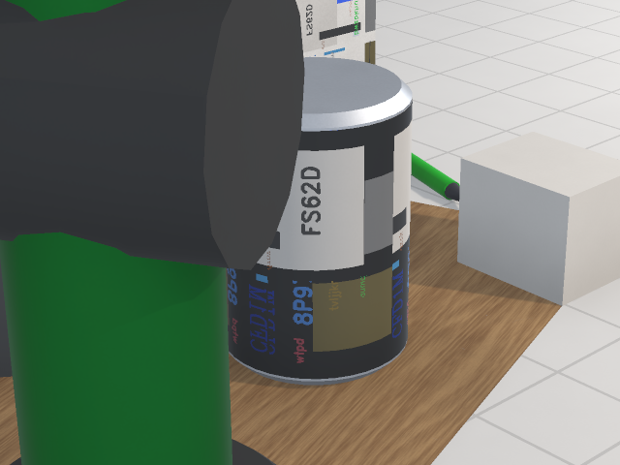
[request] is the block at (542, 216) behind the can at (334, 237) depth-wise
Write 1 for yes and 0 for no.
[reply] 1
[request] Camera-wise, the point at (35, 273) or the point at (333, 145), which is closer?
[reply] the point at (35, 273)
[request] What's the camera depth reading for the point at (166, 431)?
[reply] about 0.394 m
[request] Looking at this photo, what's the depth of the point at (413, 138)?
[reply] about 0.815 m
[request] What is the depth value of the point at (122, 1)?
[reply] about 0.349 m
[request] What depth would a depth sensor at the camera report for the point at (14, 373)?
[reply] about 0.402 m
